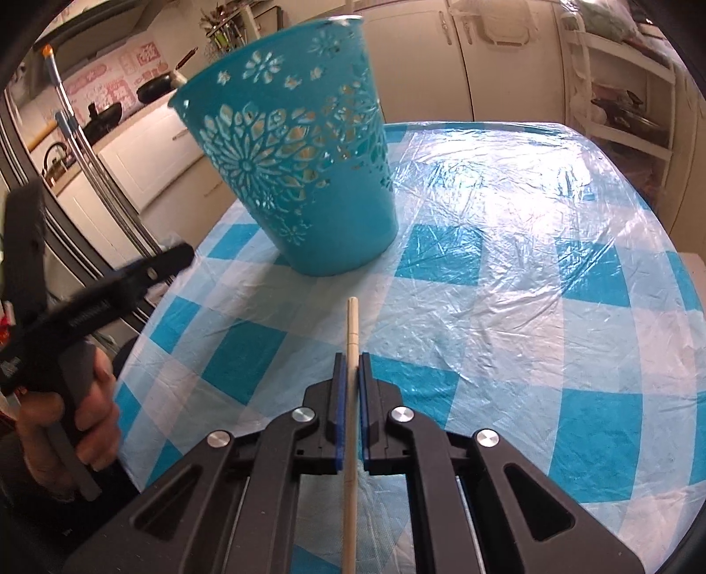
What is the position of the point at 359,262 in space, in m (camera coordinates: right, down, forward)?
(0.004, -0.023, 0.188)

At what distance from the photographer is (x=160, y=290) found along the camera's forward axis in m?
0.641

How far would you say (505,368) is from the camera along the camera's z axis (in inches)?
4.58

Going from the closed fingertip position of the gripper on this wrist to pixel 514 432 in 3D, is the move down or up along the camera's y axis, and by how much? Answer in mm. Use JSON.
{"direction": "down", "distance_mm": 25}

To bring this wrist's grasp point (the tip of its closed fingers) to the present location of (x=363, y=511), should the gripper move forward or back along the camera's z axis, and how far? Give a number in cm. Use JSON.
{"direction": "back", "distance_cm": 3.6}

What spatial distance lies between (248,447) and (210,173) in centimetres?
134.6

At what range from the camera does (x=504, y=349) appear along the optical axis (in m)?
0.123

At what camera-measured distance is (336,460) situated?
0.066 meters

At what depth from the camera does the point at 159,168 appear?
80.4 centimetres

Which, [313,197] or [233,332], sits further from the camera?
[233,332]

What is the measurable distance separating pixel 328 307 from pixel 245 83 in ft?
0.460

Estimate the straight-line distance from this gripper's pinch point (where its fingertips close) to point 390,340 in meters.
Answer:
0.030

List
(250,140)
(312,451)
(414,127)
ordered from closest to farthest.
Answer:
(312,451), (250,140), (414,127)

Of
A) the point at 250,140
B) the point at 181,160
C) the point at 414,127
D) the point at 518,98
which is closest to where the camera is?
the point at 250,140

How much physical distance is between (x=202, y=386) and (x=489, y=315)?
0.193 m

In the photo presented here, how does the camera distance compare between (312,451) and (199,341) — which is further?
(199,341)

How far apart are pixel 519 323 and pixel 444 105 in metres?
1.021

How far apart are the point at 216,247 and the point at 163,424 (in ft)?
0.659

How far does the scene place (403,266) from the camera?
18.0 cm

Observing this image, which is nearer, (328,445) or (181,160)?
(328,445)

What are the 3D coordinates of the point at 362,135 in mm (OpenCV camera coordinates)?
(5, -87, 128)

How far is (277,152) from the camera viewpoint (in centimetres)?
11.6

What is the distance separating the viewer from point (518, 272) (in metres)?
0.147

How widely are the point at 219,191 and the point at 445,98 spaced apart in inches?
43.07

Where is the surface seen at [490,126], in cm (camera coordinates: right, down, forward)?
(18.5, -22.8, 27.7)

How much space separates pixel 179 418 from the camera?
15.2cm

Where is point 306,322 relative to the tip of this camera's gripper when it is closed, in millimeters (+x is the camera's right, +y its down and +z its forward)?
(-31, -19, 45)
